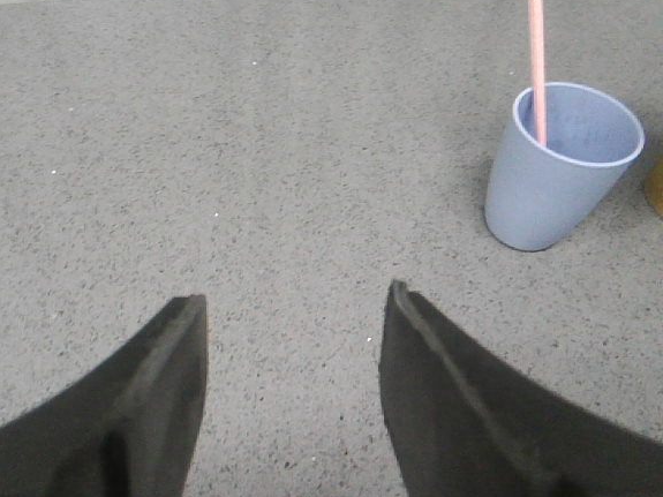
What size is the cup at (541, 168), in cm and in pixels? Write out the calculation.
Actual span ≈ 11.7 cm
Opposite edges: (491, 230), (604, 93)
Span in the image = √((604 - 491)² + (230 - 93)²) = 178 px
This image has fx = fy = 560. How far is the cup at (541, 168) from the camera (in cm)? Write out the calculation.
Depth = focal length × actual span / span in the image = 560 × 11.7 / 178 = 36.8 cm
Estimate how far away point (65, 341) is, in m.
0.355
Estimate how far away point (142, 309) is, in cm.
37.2
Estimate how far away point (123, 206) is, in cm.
42.8
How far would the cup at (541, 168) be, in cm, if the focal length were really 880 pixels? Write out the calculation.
Depth = focal length × actual span / span in the image = 880 × 11.7 / 178 = 57.8 cm
